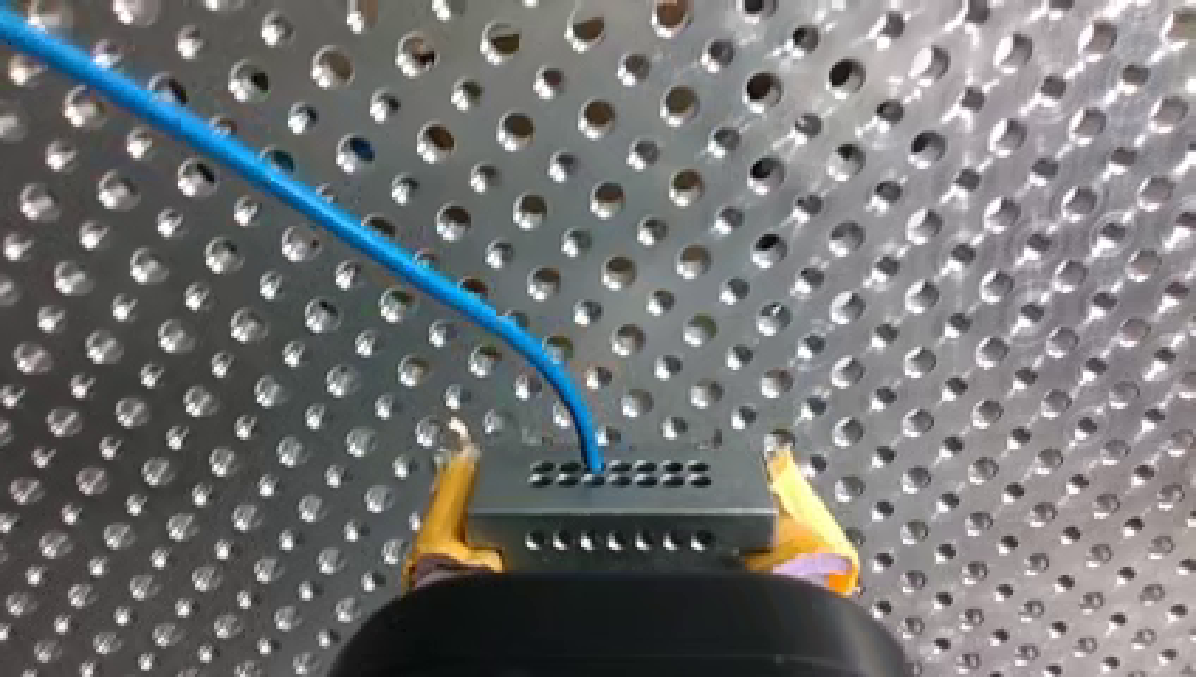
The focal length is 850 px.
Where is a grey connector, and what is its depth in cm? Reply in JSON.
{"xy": [621, 523], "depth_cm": 11.2}
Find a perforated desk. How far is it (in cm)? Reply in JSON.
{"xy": [915, 283], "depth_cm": 23.6}
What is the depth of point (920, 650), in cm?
29.1
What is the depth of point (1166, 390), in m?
0.249
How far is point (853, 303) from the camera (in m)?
0.238
